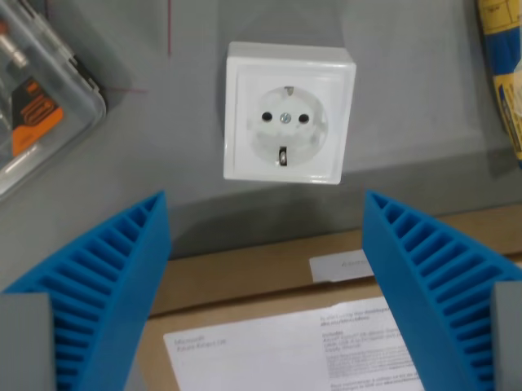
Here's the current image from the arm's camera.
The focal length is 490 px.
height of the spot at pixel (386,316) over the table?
It's 6.2 cm up.
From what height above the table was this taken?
It's 28.0 cm up.
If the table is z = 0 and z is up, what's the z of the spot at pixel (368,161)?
It's 0.0 cm up.
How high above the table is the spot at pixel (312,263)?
It's 3.8 cm up.
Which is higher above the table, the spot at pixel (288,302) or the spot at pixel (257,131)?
The spot at pixel (288,302) is higher.
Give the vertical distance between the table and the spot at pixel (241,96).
It's 4.8 cm up.
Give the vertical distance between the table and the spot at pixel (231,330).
Its height is 6.2 cm.
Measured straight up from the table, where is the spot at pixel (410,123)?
Its height is 0.0 cm.
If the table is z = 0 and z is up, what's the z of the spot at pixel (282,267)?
It's 3.7 cm up.
